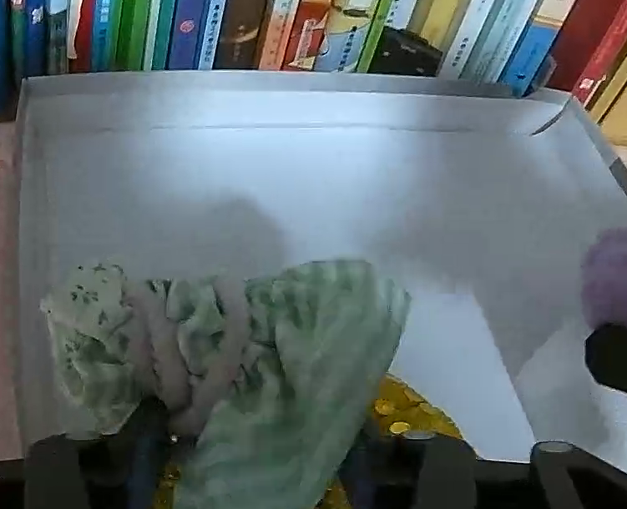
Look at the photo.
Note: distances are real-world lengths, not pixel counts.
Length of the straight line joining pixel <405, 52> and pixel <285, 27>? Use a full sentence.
Measured point to point, pixel <405, 52> and pixel <285, 27> are 8.1 centimetres apart.
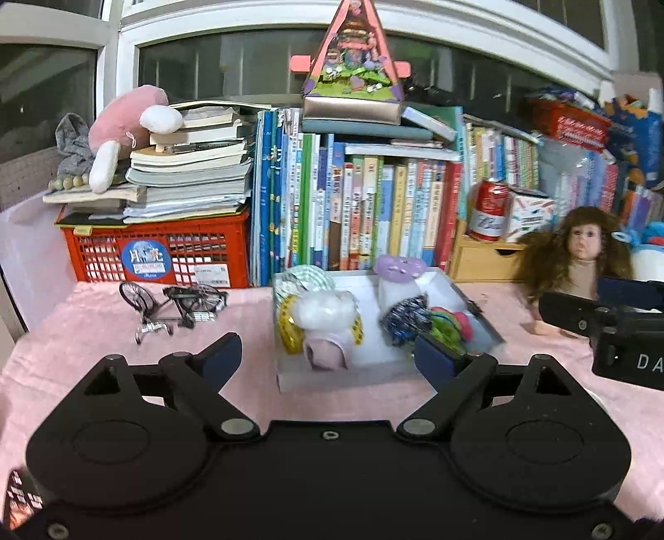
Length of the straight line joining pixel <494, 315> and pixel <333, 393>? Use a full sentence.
Measured point to point, pixel <494, 315> and pixel <333, 393> are 31.3 centimetres apart.
